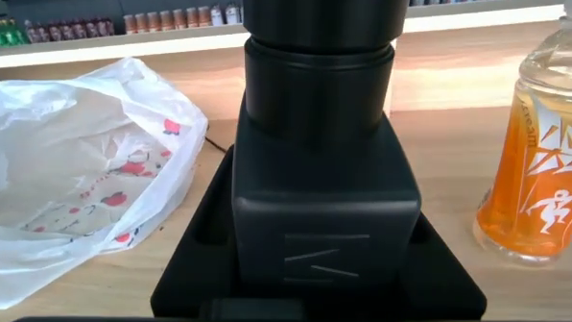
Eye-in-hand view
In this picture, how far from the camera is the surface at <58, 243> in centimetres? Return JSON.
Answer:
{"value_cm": 33.8}
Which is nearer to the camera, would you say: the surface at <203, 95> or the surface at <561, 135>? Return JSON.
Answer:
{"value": "surface at <561, 135>"}
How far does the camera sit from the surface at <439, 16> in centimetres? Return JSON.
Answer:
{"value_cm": 42.3}
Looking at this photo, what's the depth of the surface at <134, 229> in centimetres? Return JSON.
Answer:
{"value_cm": 33.9}
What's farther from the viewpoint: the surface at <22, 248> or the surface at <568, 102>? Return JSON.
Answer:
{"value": "surface at <22, 248>"}
